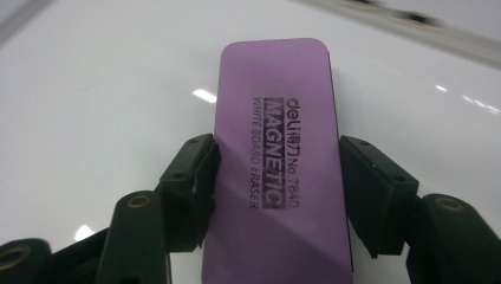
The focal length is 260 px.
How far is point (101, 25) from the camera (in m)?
0.179
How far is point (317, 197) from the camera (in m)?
0.083
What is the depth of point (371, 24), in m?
0.155
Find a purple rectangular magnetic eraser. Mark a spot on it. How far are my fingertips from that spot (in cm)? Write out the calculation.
Where the fingertips would meet: at (270, 156), depth: about 11.2 cm
Purple rectangular magnetic eraser: at (277, 241), depth: about 8.0 cm
Forward = object depth - fingertip depth = 8.0 - 11.2 = -3.2 cm
Right of the fingertips: about 0.0 cm
Down from the fingertips: about 2.5 cm
Distance = sqrt(forward^2 + right^2 + down^2) = sqrt((-3.2)^2 + 0.0^2 + 2.5^2) = 4.1 cm
